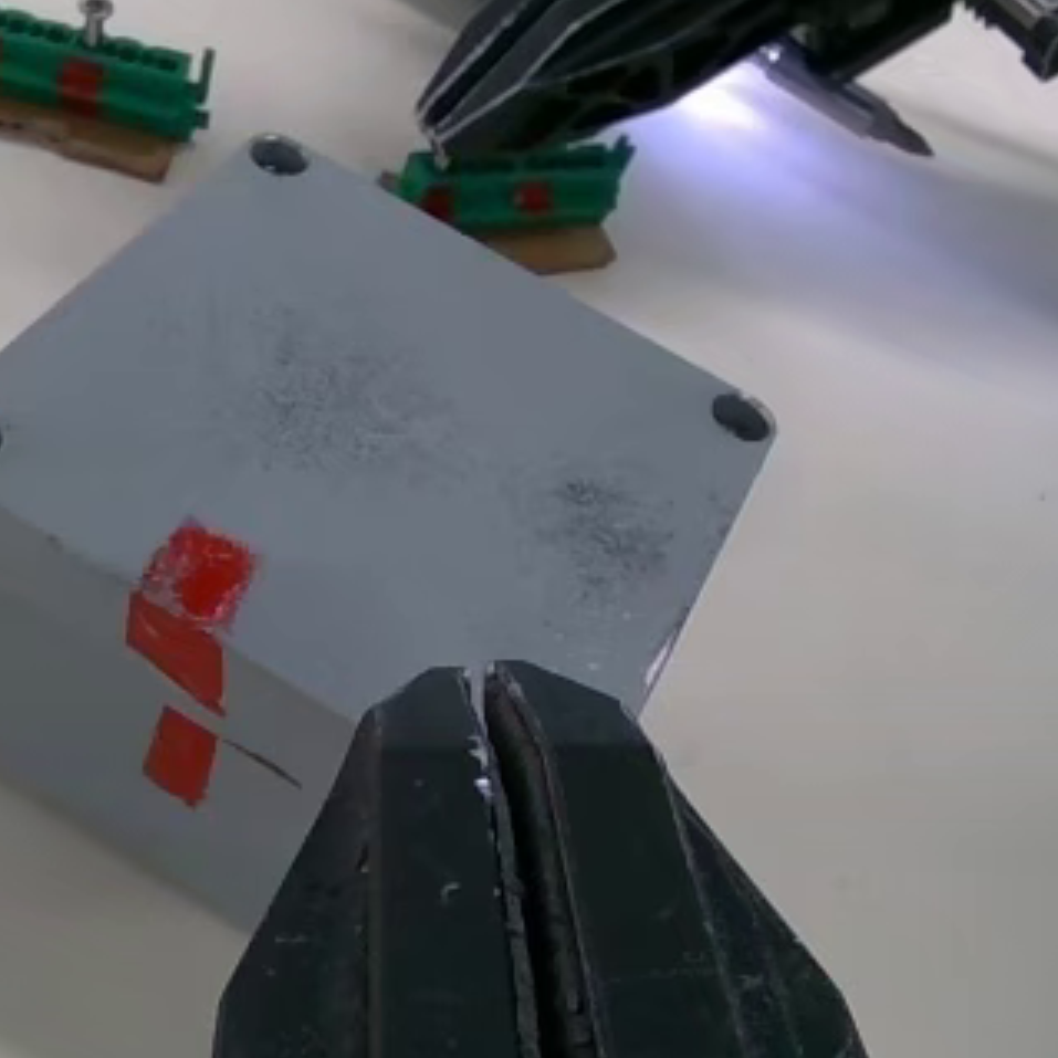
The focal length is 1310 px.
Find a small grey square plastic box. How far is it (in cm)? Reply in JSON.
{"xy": [313, 456], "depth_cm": 13.7}
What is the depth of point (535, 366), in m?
0.15
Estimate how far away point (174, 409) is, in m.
0.14
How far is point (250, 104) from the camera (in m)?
0.27
